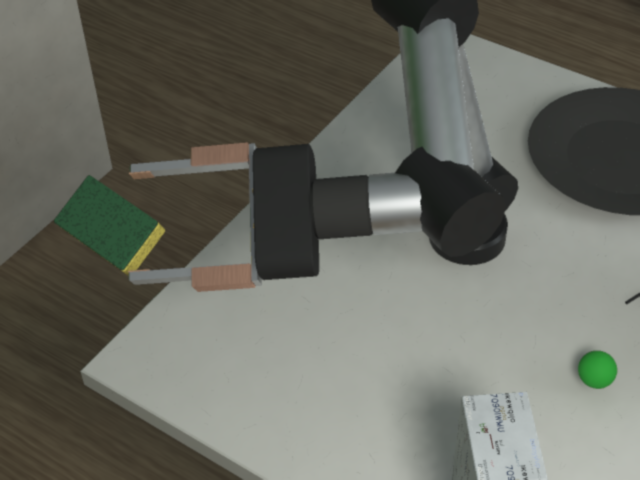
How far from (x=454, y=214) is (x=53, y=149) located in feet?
5.096

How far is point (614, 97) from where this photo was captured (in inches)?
62.17

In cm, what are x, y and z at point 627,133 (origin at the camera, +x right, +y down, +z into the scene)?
(42.4, -14.7, 154.2)

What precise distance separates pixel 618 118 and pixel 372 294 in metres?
0.473

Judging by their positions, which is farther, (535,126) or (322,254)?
(535,126)

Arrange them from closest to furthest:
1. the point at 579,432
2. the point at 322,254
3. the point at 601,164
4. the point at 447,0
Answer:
the point at 447,0, the point at 579,432, the point at 322,254, the point at 601,164

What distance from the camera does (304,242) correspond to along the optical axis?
101.9 centimetres

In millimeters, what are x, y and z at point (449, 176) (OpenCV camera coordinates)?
(116, -57, 1004)

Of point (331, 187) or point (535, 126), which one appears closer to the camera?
point (331, 187)

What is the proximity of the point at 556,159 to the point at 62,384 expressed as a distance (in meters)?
1.119

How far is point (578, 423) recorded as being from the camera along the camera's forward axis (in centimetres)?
122.3

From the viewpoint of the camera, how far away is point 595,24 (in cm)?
292.5

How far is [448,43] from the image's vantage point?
3.494 feet

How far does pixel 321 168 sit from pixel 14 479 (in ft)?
3.011

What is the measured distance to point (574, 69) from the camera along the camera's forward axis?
2.797 m

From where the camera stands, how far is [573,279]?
136.6cm

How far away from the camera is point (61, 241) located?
2426 mm

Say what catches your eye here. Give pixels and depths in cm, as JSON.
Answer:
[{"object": "sponge", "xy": [109, 225], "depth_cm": 106.2}]
